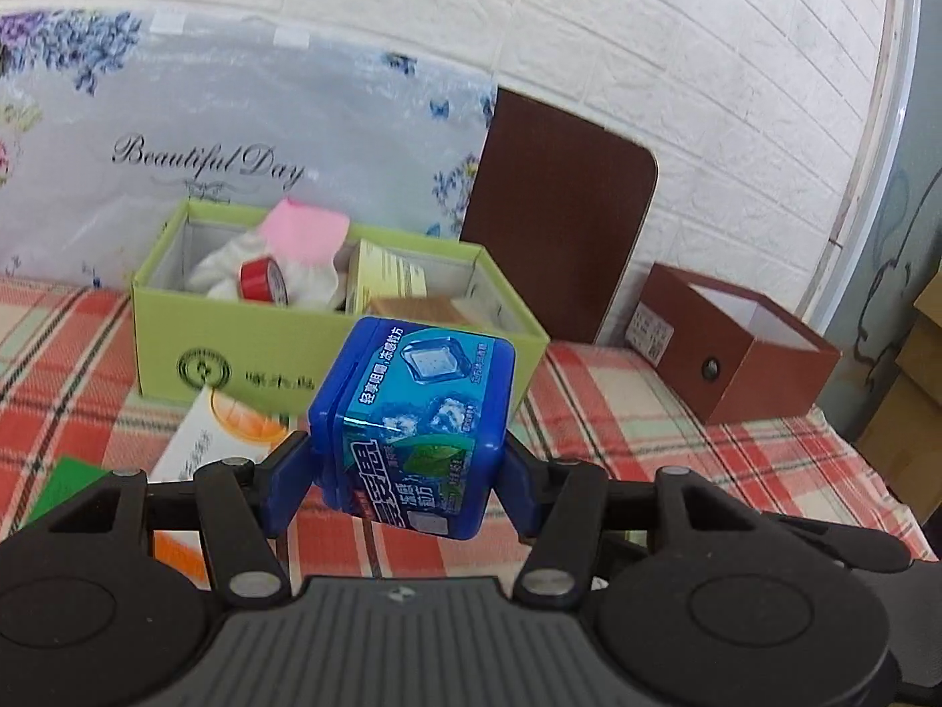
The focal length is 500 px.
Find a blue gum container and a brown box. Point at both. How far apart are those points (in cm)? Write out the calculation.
Blue gum container: at (408, 410), depth ≈ 13.5 cm
Brown box: at (725, 346), depth ≈ 42.9 cm
Gap in the image plane ≈ 33.0 cm
Depth gap = 42.9 − 13.5 = 29.4 cm
Total distance = √(gap in the image plane² + depth gap²) = √(33.0² + 29.4²) = 44.2 cm
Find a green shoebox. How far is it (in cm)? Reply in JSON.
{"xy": [267, 356], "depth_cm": 30.3}
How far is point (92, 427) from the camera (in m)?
0.268
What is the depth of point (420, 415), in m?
0.133
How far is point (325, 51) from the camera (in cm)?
36.3
